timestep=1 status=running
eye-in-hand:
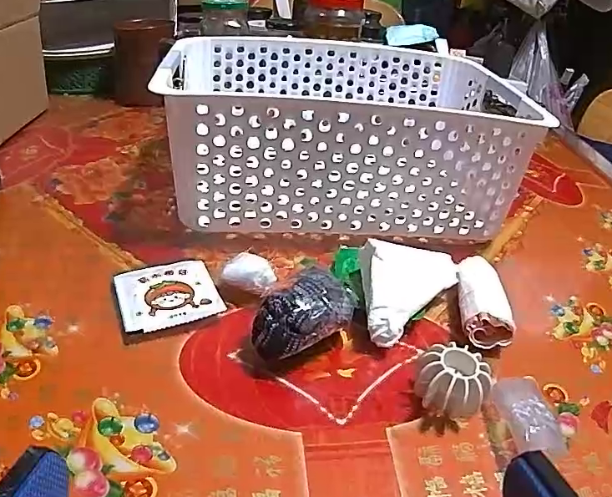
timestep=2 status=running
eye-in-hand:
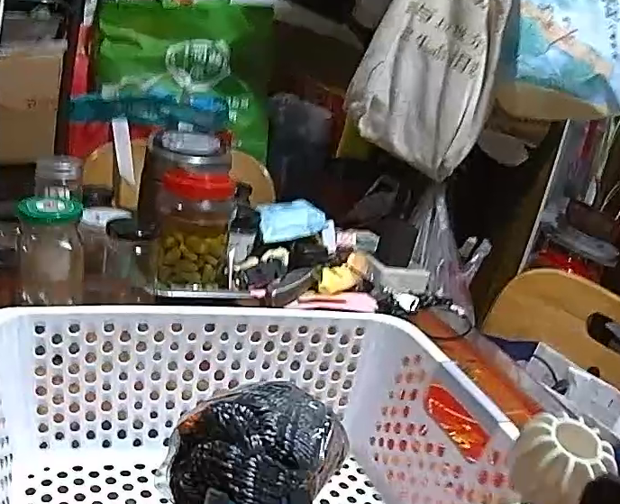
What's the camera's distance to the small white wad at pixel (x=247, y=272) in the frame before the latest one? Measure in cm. 33.0 cm.
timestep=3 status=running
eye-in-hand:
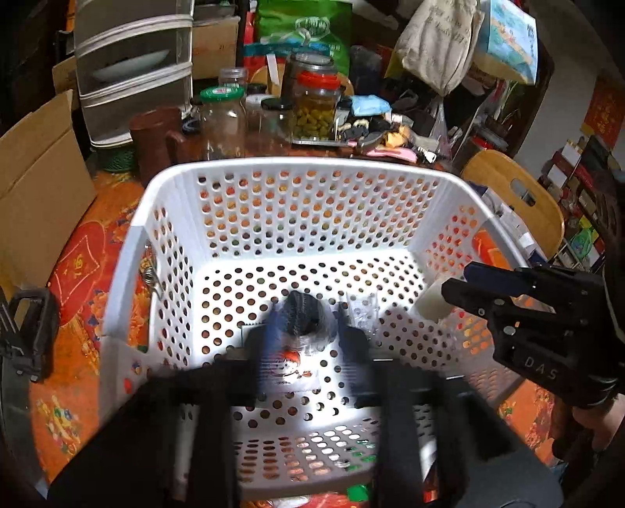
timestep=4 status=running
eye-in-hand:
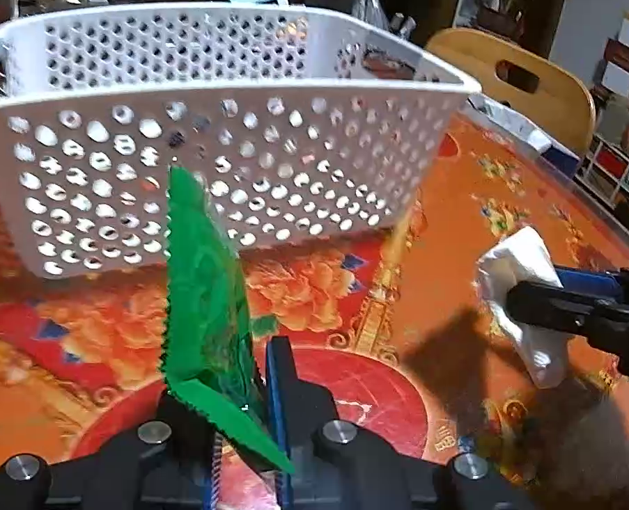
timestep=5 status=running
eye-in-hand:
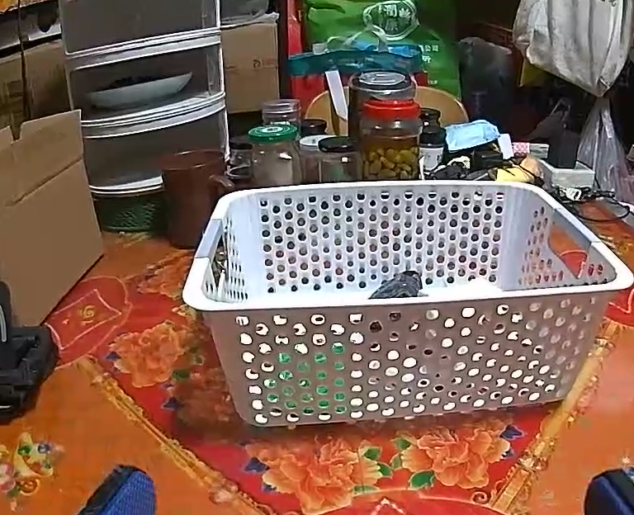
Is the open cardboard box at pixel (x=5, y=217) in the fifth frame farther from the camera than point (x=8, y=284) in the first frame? Yes.
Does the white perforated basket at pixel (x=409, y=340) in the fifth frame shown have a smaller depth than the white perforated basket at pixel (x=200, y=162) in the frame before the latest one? No.
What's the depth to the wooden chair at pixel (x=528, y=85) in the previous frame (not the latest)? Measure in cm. 77.0 cm.
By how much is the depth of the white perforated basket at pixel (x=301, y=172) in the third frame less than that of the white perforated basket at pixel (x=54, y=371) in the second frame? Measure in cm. 13.4 cm.
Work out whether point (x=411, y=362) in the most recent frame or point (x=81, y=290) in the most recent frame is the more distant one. Point (x=81, y=290) in the most recent frame.
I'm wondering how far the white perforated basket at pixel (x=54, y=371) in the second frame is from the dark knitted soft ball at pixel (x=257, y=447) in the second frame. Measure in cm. 27.1 cm.
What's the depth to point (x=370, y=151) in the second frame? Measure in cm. 120.6 cm.
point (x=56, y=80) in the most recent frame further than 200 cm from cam No.
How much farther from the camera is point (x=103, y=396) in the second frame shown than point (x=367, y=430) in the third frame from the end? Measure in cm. 21.8 cm.
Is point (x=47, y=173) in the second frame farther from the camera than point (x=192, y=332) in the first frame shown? Yes.
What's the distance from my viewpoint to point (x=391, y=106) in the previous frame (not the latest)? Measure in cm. 22.0 cm.
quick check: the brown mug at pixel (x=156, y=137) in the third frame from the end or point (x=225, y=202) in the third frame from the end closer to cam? Point (x=225, y=202) in the third frame from the end.
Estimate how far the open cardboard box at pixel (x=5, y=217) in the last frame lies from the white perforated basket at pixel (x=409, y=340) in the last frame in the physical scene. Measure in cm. 41.3 cm.
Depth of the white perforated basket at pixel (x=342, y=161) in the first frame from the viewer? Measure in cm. 35.1 cm.
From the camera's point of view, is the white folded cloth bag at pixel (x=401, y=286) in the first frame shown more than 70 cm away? No.
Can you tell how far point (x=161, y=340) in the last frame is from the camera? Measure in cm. 47.8 cm.
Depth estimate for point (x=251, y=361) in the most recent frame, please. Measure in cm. 31.9 cm.
